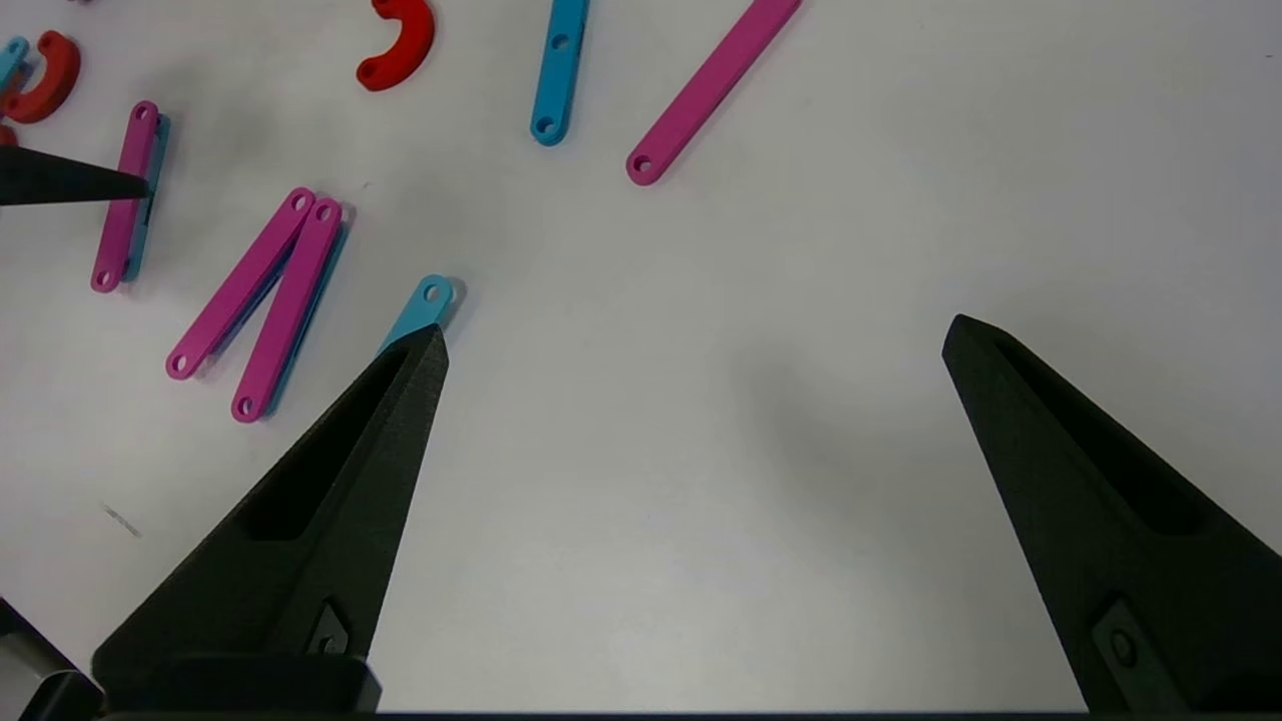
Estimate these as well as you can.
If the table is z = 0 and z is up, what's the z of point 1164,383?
0 millimetres.

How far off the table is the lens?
282 millimetres.

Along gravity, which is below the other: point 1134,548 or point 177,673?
Point 1134,548.

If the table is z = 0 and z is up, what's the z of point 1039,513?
173 millimetres.

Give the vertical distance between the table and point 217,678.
227 millimetres.

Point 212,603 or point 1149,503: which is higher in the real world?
Point 212,603.

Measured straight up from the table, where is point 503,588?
0 millimetres.

